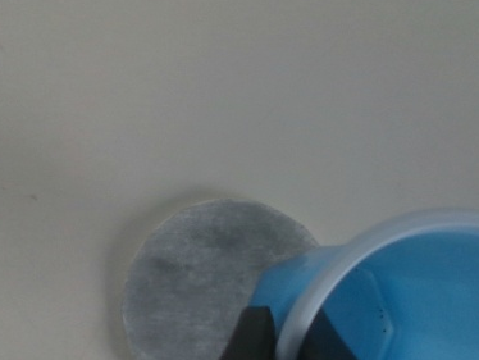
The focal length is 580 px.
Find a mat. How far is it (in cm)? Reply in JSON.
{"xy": [191, 287], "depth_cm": 24.3}
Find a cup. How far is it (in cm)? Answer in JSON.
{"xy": [474, 319], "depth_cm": 17.0}
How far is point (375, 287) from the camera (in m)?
0.189
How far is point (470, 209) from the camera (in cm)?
27.1
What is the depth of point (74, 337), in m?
0.234
